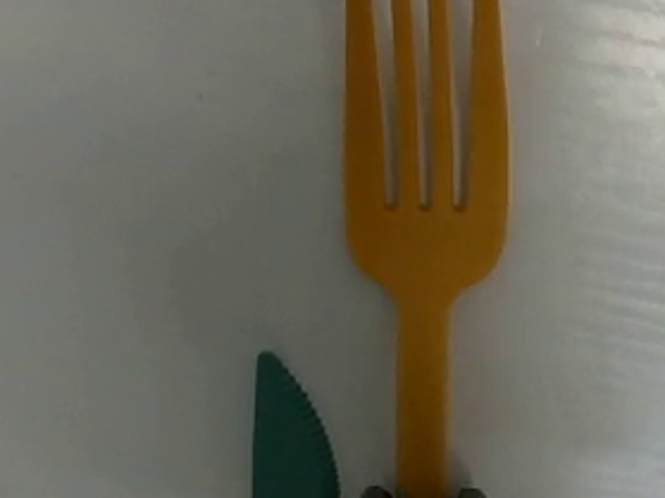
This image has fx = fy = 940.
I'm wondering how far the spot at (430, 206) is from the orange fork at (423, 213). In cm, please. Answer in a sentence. Measured in 3D, the distance from the orange fork at (423, 213) to the spot at (430, 206) is 0.2 cm.
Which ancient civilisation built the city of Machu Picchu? Machu Picchu was built by the Inca civilisation in the fifteenth century.
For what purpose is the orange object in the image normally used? It is normally used to pick up food and bring it to the mouth.
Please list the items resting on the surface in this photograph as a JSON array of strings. ["orange fork", "dark green knife"]
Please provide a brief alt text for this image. Colourful cutlery on a pale surface
